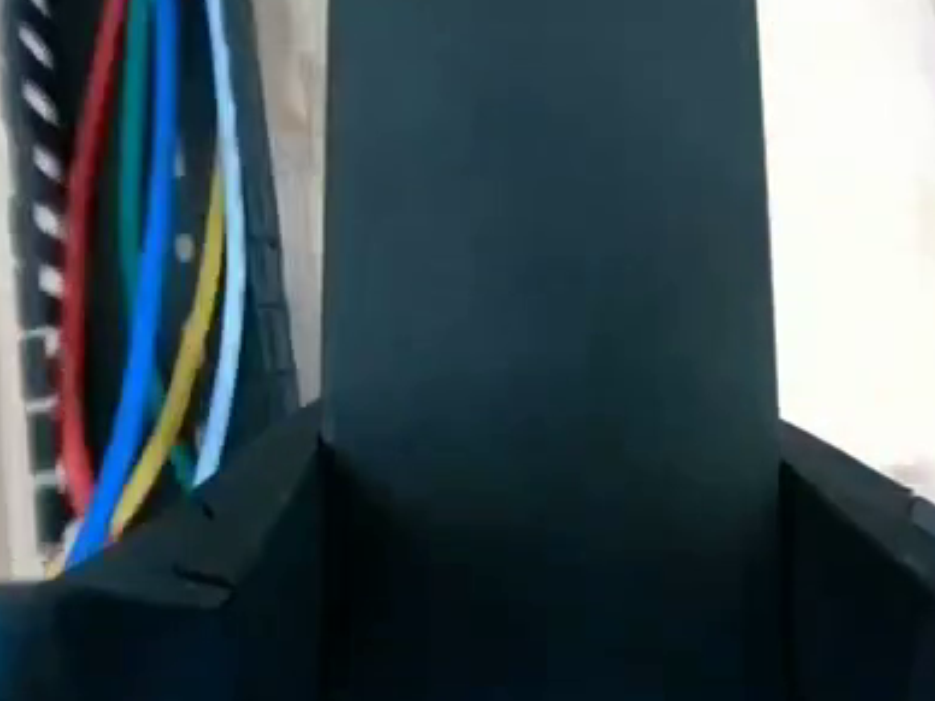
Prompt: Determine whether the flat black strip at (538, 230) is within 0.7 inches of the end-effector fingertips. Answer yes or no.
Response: no

